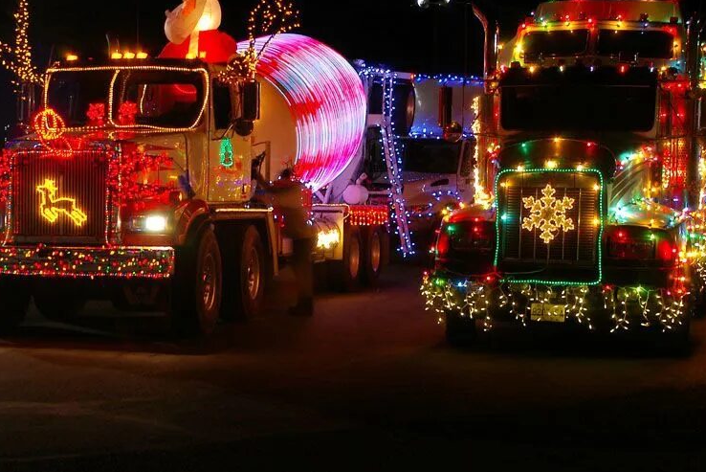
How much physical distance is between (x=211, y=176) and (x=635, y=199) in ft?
15.7

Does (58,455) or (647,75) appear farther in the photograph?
(647,75)

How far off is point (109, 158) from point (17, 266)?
1480mm

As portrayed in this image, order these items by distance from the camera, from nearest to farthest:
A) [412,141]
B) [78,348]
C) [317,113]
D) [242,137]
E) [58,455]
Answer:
[58,455], [78,348], [242,137], [317,113], [412,141]

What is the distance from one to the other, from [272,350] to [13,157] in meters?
3.47

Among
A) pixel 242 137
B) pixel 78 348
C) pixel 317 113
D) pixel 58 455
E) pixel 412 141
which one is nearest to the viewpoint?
pixel 58 455

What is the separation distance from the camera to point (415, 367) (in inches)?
484

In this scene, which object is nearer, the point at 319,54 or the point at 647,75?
the point at 647,75

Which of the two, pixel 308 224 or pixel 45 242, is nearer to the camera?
pixel 45 242

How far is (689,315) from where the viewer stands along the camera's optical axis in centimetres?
1310

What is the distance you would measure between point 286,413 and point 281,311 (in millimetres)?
7752

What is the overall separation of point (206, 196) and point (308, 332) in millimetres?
1942

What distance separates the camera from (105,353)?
13.0 metres

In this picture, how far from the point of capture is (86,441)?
8.60 m

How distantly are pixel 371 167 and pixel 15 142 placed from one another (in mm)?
9561

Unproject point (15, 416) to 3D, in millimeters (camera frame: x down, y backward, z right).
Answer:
(1307, -9468, -2436)

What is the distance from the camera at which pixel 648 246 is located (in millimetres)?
12752

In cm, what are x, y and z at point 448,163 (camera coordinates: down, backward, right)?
(-148, -2697, 194)

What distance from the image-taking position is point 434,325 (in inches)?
621

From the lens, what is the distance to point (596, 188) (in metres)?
13.0

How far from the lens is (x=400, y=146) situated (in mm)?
24532

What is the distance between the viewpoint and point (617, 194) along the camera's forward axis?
45.0 ft

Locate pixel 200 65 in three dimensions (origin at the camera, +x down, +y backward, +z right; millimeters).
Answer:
(-1964, -15195, -1759)
